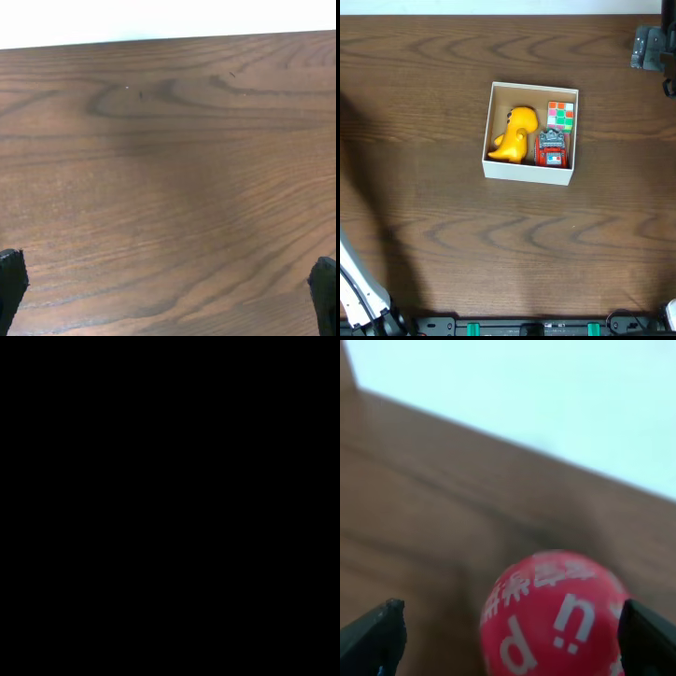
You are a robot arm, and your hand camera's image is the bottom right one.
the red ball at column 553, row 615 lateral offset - Right: 1.6 cm
